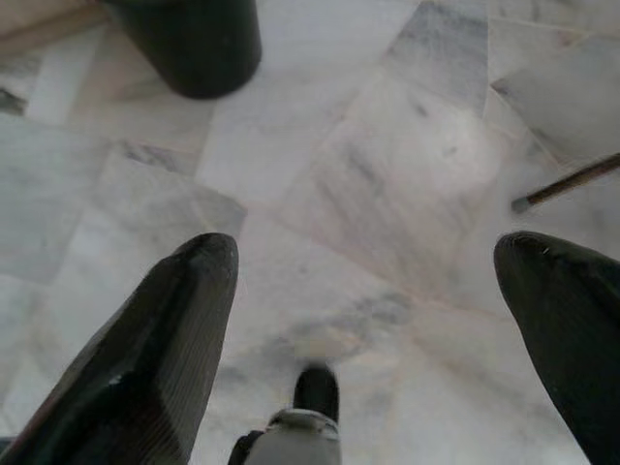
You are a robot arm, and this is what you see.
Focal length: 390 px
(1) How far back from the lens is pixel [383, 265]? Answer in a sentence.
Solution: The depth of pixel [383, 265] is 0.706 m.
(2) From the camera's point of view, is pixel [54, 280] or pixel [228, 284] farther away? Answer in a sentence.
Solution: Comparing how far pixel [228, 284] and pixel [54, 280] are from the camera, the farther is pixel [54, 280].
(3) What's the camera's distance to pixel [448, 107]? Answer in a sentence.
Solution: Along the camera's viewing axis, pixel [448, 107] is 0.779 m out.
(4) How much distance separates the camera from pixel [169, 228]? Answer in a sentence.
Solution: Measured from the camera, pixel [169, 228] is 0.756 m away.
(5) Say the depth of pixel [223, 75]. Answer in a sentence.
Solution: The range from the camera to pixel [223, 75] is 0.792 m.
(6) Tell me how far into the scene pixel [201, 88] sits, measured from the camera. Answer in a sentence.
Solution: Along the camera's viewing axis, pixel [201, 88] is 0.802 m out.
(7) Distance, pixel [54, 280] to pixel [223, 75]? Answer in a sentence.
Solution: Measured in 3D, the distance from pixel [54, 280] to pixel [223, 75] is 0.519 m.
